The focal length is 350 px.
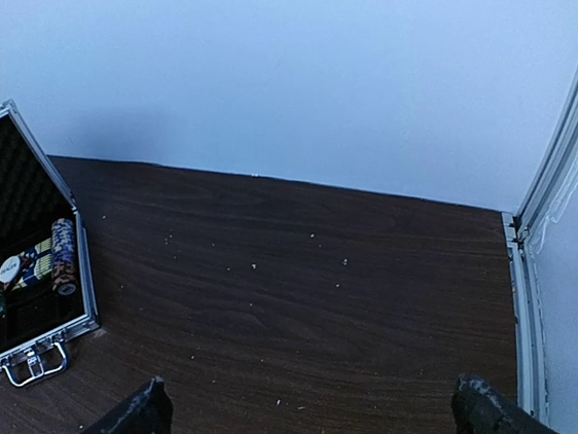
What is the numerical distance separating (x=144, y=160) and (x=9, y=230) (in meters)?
0.280

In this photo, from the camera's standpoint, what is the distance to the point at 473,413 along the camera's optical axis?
76mm

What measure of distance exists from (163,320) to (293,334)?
157mm

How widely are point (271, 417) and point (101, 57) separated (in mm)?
552

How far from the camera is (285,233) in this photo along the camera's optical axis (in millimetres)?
463

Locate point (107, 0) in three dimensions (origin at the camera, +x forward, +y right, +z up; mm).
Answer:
(384, -261, 304)

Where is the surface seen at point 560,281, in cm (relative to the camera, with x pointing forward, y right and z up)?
(34.9, 34.7, -8.4)

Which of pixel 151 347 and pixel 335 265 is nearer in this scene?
pixel 151 347

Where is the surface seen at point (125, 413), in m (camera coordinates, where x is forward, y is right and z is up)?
(0.072, -0.042, -0.049)

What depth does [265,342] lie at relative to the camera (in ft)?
1.179

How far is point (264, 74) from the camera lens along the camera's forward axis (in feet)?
1.387

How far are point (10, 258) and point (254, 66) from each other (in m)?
0.462

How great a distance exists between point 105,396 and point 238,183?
0.359 m

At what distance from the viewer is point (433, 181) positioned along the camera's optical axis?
1.537ft

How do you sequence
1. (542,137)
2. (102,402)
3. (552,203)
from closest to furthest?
1. (102,402)
2. (542,137)
3. (552,203)

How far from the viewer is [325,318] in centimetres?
37.4

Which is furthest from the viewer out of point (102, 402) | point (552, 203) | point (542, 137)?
point (552, 203)

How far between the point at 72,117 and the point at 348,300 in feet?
1.991

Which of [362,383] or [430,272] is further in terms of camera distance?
[430,272]

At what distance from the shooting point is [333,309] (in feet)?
1.250

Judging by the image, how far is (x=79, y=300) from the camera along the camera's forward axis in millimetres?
378

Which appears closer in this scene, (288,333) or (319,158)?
(288,333)

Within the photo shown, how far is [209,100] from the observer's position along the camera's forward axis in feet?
1.558
